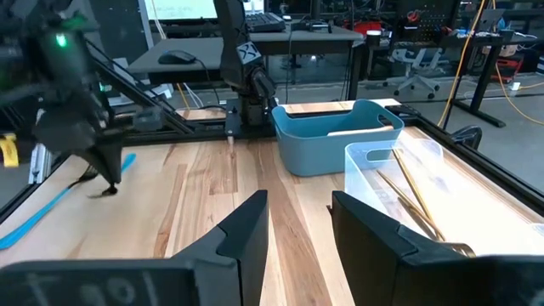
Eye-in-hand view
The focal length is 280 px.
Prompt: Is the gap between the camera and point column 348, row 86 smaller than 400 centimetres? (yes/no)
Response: Yes

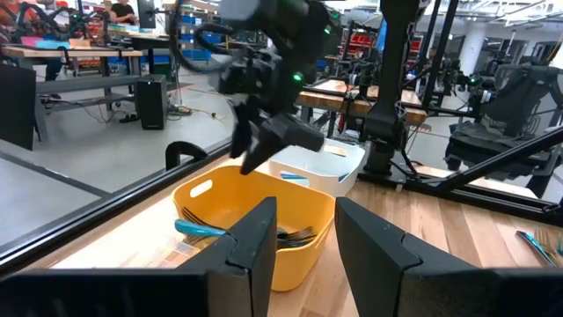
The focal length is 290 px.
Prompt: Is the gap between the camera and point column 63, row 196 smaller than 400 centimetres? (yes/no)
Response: Yes

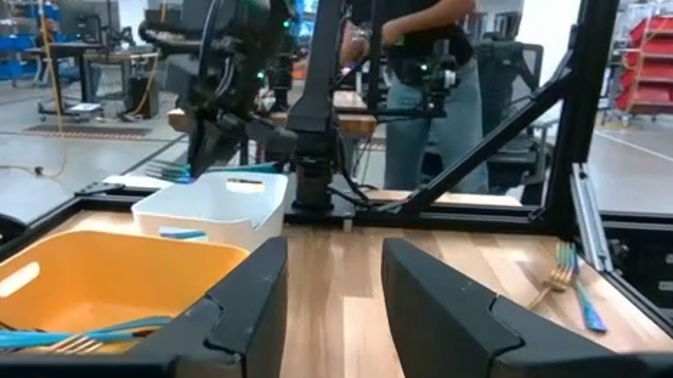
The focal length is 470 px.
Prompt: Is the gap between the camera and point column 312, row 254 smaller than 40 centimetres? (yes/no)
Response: No

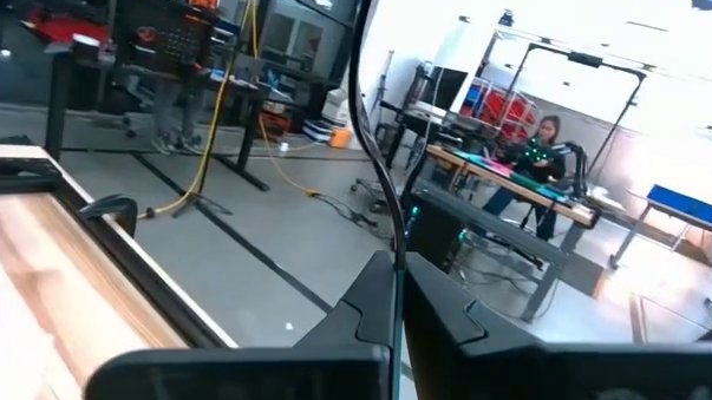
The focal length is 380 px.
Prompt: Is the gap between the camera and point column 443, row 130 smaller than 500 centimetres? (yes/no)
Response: Yes

